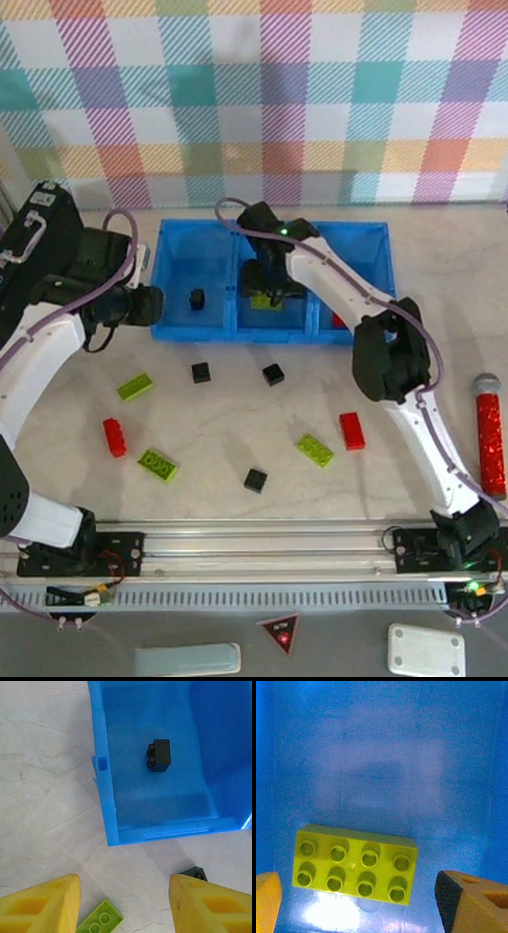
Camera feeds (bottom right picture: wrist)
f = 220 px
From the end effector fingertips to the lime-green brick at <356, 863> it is 25 millimeters.
